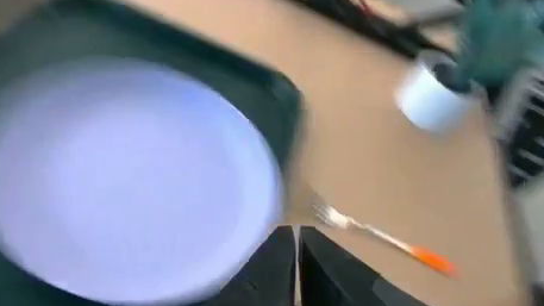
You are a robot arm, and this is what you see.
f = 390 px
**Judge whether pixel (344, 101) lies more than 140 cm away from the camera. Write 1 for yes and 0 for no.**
0

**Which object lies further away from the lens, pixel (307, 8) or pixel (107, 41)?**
pixel (307, 8)

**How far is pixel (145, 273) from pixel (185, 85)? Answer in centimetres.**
20.8

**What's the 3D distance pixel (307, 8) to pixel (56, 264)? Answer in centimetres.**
59.5

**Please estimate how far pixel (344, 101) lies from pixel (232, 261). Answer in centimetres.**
32.9

